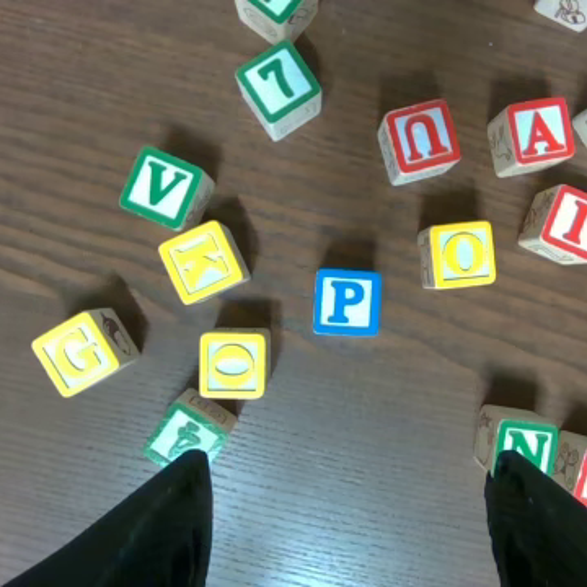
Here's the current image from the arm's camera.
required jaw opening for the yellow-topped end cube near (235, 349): 3 cm
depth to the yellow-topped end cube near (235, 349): 24 cm
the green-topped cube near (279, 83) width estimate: 3 cm
